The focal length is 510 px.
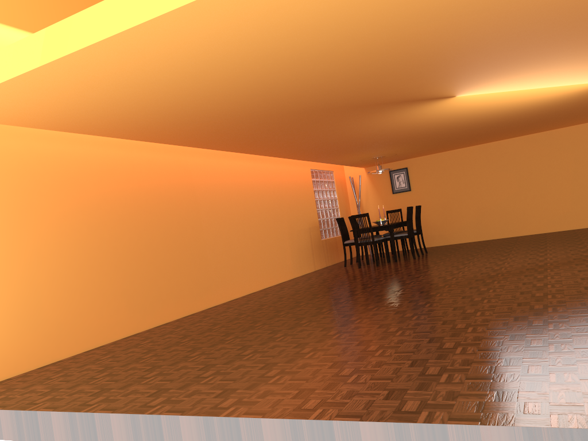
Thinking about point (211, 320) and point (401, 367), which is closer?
point (401, 367)

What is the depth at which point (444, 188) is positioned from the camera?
944 centimetres

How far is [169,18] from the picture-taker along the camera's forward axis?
2200 mm

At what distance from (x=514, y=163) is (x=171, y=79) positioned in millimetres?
7454

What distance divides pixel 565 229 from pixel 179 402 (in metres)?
8.07

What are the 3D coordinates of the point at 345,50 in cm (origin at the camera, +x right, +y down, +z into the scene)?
(30, -99, 298)

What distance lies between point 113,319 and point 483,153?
7107 millimetres

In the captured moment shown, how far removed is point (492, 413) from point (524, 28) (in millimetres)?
2368

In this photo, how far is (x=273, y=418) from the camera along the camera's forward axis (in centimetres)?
202

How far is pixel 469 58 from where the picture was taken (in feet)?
11.6

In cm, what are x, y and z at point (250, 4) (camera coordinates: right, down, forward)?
(-19, -93, 219)

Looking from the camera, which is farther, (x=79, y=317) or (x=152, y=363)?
(x=79, y=317)

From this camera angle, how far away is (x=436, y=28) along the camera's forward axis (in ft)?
9.32

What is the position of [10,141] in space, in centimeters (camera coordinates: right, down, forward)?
(-216, -60, 387)

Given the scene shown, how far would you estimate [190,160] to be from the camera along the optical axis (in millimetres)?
5830

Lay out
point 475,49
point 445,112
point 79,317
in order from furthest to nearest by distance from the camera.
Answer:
point 445,112, point 79,317, point 475,49

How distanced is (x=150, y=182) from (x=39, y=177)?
4.16ft

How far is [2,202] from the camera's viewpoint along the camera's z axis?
12.3ft

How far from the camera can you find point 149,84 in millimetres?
3036

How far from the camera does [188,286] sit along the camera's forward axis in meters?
5.46

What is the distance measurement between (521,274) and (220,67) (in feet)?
10.9

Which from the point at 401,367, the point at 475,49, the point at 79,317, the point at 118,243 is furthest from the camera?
the point at 118,243

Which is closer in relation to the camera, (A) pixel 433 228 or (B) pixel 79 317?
(B) pixel 79 317
